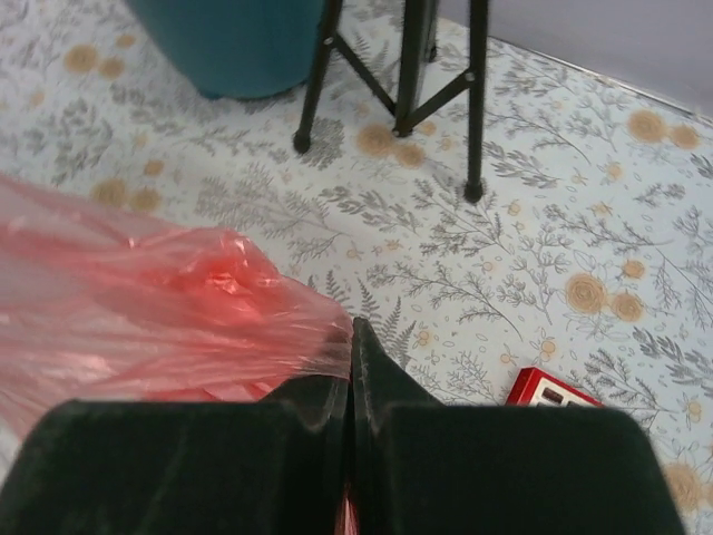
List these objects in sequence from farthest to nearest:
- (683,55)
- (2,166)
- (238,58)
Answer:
(2,166)
(683,55)
(238,58)

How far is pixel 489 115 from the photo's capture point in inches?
18.60

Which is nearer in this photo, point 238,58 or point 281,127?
point 238,58

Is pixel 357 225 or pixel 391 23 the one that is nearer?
pixel 357 225

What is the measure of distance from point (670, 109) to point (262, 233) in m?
0.460

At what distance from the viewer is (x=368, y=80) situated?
38.9 cm

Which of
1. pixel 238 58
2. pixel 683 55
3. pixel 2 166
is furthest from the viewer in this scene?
pixel 2 166

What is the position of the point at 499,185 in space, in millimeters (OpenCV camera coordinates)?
(148, -90, 452)

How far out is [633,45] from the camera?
45.3 cm

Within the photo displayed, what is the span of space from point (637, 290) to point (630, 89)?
22.8 cm

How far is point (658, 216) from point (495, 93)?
0.698ft

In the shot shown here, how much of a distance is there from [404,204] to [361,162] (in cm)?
6.6

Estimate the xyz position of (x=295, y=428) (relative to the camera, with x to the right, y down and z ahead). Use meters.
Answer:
(-0.005, 0.014, 0.039)

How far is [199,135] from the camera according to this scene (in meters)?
0.475

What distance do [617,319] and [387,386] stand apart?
0.409 meters

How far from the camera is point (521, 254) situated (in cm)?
43.3

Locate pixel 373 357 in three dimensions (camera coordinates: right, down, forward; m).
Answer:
(0.004, 0.021, 0.107)

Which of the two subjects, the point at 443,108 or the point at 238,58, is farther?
the point at 443,108

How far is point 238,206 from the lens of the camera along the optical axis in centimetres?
45.3

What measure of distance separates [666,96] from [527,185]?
196 mm

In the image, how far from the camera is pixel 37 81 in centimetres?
49.8

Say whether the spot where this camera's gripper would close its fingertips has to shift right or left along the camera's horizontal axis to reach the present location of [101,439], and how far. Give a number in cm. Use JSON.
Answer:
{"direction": "left", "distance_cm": 1.8}

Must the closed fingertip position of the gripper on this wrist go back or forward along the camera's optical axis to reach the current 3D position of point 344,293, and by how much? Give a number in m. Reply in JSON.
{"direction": "forward", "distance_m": 0.279}

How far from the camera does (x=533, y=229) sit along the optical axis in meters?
0.439

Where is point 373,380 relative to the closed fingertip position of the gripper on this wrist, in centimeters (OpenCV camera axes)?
(0.5, 0.3, -5.8)

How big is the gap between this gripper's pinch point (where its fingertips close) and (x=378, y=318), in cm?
27.4

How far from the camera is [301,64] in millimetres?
432
